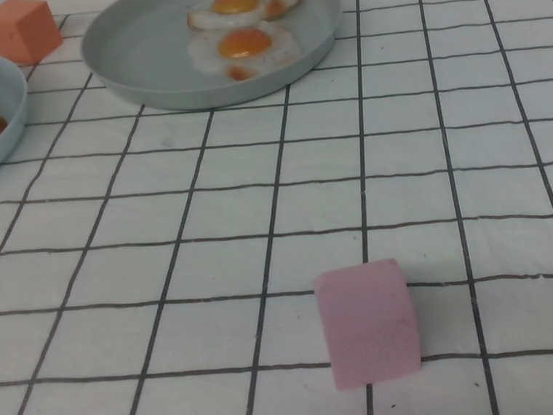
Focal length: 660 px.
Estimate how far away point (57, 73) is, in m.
0.487
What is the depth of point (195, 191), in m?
0.371
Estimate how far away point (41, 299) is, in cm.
32.2
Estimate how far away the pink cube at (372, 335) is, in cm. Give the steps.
True size ≈ 4.7 cm
Opposite edges: (357, 266), (382, 381)
Size in the image = sqrt((382 - 357)^2 + (381 - 266)^2) = 118 px
Depth = focal length * true size / size in the image = 660 * 4.7 / 118 = 26.3 cm
